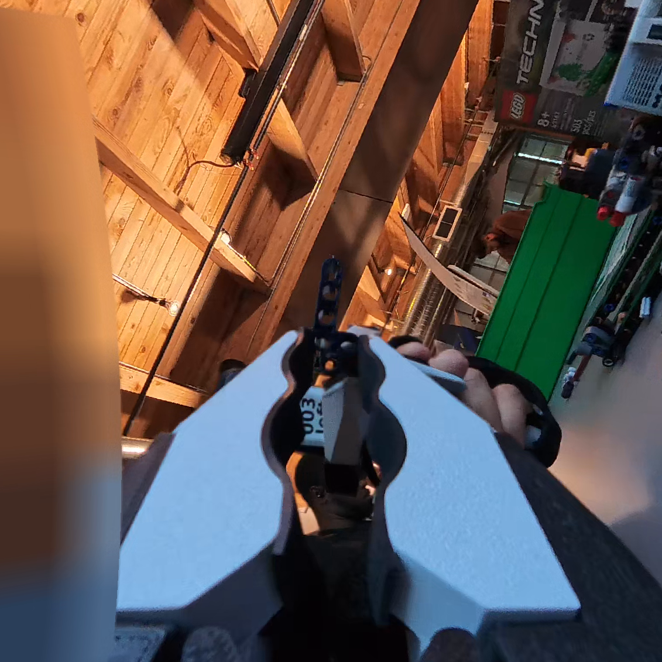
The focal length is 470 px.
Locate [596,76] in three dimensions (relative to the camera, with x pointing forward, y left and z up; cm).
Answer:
(55.2, -29.1, 27.1)

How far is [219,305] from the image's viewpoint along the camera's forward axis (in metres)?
4.59

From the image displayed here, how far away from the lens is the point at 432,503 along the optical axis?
76mm

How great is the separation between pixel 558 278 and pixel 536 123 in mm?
197

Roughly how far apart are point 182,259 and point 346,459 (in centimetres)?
401.5

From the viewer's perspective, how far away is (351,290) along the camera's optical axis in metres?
4.75

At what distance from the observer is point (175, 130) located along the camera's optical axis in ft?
11.64

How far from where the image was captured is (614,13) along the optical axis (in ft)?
1.63

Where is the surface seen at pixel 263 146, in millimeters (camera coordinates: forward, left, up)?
(4500, 603, 1601)

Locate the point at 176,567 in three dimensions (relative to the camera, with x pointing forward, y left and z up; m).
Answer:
(0.065, 0.023, -0.035)

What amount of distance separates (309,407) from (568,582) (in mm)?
241

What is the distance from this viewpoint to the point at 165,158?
11.595 ft

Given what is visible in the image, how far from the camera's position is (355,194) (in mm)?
5006

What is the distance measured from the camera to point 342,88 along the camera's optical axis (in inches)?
209.94

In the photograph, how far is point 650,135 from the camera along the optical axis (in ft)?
0.77
